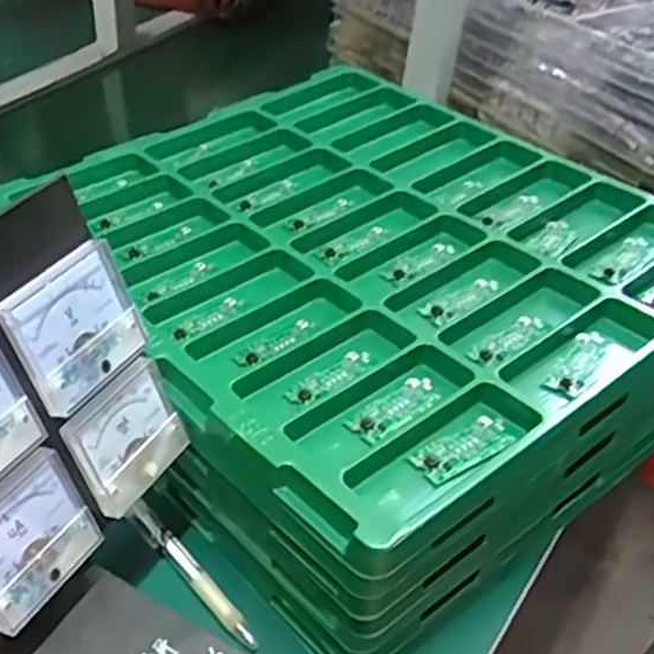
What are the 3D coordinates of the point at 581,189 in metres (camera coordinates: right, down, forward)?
(0.178, -0.092, 0.596)

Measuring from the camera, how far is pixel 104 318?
0.358 m

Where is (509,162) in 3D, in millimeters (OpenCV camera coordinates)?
(137, -121, 642)

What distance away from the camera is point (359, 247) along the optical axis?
1.746 feet

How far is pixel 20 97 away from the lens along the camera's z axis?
1.033 m

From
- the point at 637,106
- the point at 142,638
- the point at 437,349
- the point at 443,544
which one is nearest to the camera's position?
the point at 142,638

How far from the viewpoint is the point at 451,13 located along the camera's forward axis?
0.856m

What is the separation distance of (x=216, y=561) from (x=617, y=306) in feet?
0.931

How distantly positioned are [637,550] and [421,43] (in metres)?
0.963

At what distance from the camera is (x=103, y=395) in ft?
1.167

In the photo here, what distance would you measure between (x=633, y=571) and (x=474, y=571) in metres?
1.103

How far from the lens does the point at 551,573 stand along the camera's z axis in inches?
53.56

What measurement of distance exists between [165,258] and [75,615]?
260 millimetres

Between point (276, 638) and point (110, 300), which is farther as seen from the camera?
point (276, 638)

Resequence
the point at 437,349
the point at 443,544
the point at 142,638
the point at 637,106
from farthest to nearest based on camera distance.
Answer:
the point at 637,106 → the point at 437,349 → the point at 443,544 → the point at 142,638

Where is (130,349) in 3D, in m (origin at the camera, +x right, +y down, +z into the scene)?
(-0.096, 0.012, 0.363)

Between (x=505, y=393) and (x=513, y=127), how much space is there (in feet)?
1.591

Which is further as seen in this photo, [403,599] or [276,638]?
[276,638]

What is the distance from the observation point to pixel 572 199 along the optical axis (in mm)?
596

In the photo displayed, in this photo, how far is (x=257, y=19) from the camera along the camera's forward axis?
1356 millimetres

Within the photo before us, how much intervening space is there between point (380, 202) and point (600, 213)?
6.32 inches

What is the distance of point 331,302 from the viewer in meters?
0.485

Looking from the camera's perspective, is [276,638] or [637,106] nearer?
[276,638]
